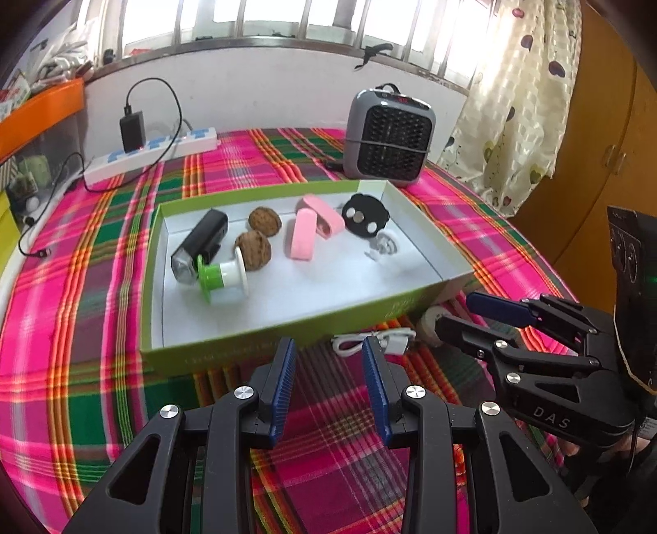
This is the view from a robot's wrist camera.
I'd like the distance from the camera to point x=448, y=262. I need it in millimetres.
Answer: Depth: 209 millimetres.
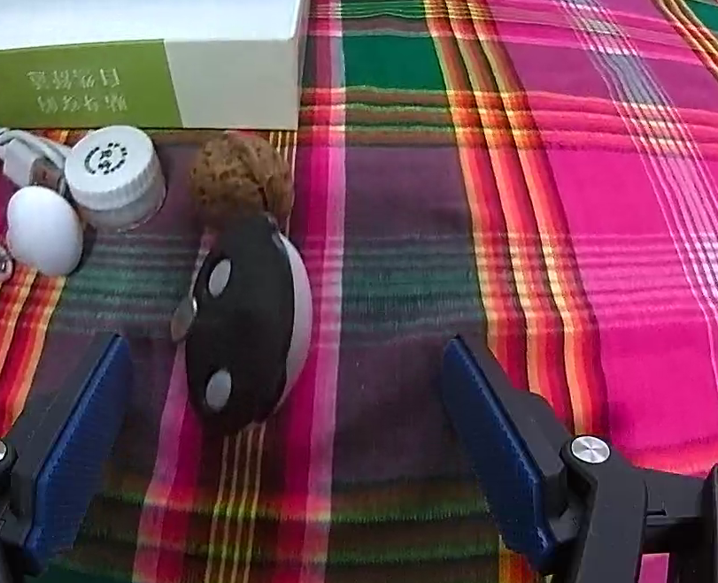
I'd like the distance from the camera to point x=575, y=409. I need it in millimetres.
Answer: Depth: 123 millimetres.
